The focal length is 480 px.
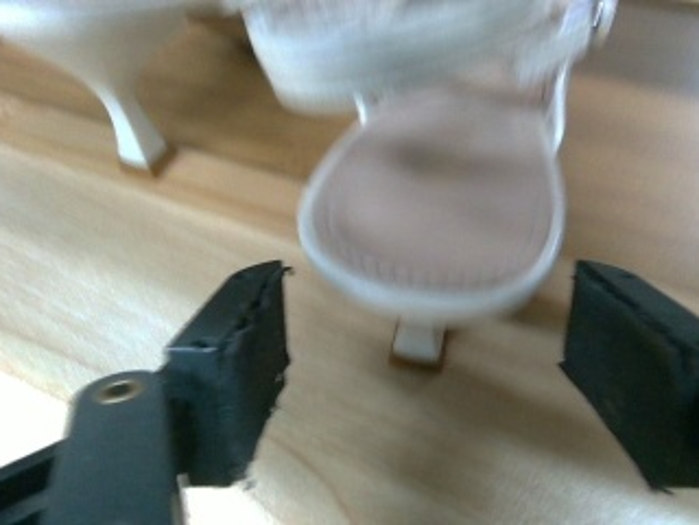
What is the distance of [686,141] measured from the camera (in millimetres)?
180

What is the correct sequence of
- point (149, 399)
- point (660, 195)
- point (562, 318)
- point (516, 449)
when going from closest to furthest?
point (149, 399) < point (516, 449) < point (562, 318) < point (660, 195)

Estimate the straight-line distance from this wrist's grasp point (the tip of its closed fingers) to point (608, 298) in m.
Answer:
0.043

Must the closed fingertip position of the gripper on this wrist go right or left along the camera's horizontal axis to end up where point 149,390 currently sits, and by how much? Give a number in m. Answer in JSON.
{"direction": "left", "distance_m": 0.044}

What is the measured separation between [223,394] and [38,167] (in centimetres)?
19.0

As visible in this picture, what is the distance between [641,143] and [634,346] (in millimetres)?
144

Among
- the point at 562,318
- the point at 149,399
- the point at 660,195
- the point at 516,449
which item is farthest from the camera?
the point at 660,195

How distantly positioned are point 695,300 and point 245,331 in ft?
0.464

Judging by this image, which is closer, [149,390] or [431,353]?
[149,390]

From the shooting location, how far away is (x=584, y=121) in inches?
7.50

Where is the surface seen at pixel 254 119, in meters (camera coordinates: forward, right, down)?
(0.207, -0.040, -0.062)

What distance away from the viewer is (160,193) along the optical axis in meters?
0.191

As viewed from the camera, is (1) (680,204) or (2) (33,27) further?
(1) (680,204)

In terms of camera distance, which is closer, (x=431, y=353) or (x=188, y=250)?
(x=431, y=353)

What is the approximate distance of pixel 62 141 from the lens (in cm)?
20.3

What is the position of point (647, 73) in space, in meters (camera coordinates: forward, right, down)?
(0.206, 0.136, -0.086)

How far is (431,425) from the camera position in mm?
130

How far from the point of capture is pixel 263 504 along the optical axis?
0.124 m

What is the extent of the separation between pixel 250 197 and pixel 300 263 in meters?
0.033

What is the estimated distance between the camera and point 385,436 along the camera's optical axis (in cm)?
13.1

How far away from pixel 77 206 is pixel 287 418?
0.408ft

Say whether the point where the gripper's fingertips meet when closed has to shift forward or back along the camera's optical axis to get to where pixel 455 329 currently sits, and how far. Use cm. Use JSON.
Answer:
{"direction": "forward", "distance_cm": 3.5}

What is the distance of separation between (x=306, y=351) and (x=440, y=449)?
0.049 m

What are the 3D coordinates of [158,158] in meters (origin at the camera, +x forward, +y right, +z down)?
(0.185, -0.072, -0.039)

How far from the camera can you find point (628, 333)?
0.073m

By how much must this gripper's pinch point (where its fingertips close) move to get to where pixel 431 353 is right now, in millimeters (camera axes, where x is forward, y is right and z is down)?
(32, 8, 21)

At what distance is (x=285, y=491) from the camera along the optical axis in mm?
125
